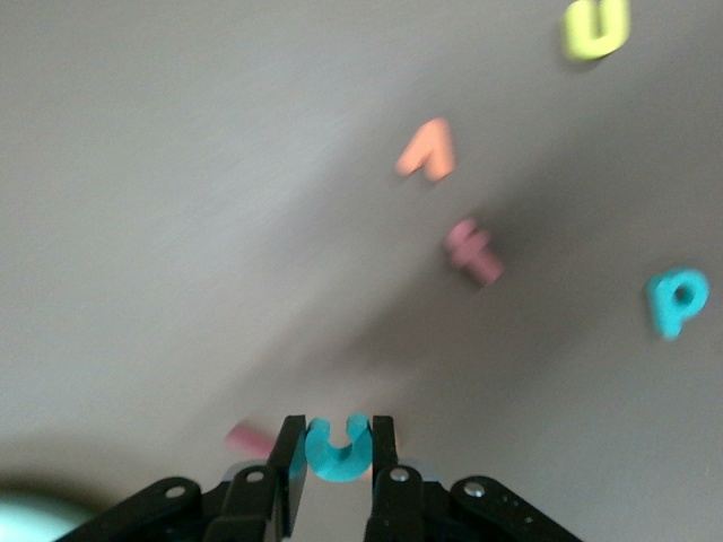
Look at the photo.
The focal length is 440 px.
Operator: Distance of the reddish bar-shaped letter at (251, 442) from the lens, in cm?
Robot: roughly 23.7 cm
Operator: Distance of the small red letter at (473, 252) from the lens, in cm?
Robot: roughly 21.1 cm
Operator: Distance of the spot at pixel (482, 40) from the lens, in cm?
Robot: roughly 19.5 cm
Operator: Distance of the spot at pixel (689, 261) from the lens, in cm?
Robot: roughly 21.8 cm
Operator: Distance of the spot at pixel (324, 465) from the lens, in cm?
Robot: roughly 14.9 cm
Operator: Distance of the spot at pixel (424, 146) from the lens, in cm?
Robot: roughly 20.0 cm
